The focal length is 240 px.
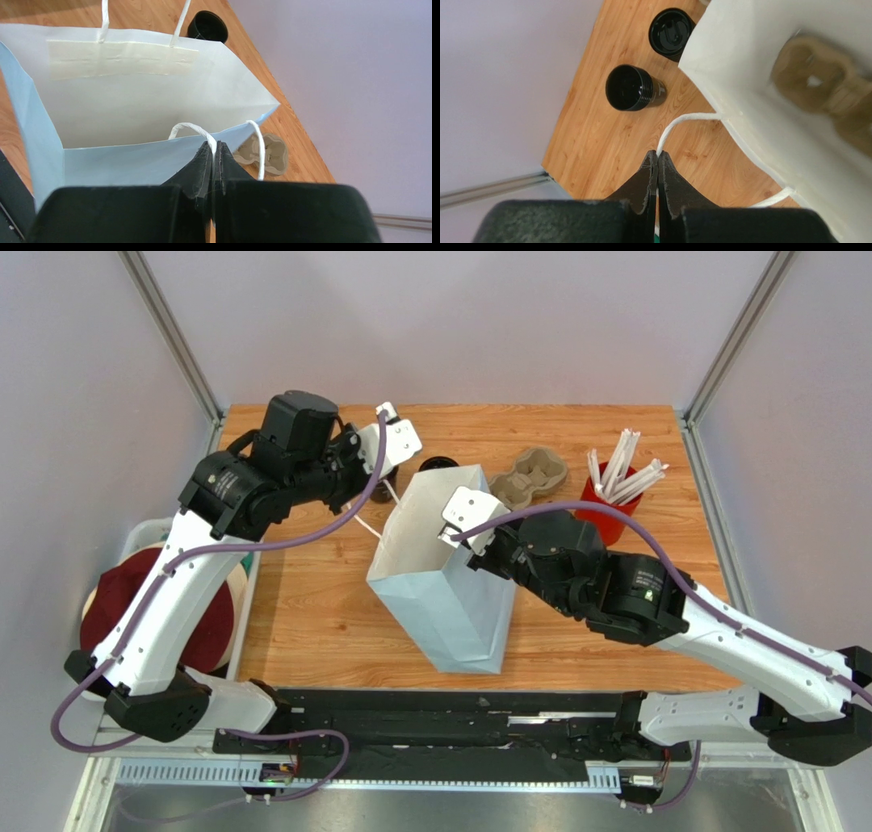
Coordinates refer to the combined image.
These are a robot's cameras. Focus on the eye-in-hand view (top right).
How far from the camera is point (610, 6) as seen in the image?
24.88 inches

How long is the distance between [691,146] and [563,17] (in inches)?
17.15

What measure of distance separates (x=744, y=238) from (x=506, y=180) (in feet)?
2.714

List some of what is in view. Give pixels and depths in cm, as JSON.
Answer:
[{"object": "takeout coffee", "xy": [672, 32], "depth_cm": 46.9}]

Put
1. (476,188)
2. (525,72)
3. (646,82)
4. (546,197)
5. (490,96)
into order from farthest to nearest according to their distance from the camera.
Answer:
(546,197), (476,188), (525,72), (490,96), (646,82)

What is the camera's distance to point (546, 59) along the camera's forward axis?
60.4 cm

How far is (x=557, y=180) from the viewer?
744 mm

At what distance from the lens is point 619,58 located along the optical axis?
620 millimetres

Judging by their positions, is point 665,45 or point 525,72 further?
point 525,72

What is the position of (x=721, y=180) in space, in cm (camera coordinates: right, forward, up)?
(13.8, 49.4, -12.6)

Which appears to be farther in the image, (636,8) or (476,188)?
(476,188)

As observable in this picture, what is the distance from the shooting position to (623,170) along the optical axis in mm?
618

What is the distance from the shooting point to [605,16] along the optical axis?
63.9 centimetres

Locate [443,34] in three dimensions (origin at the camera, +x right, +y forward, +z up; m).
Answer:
(-0.380, 0.428, 0.154)

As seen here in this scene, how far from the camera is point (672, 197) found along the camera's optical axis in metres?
0.075

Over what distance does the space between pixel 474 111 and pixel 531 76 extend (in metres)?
0.149

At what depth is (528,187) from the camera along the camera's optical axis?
747 mm

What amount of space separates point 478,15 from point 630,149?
0.414 metres
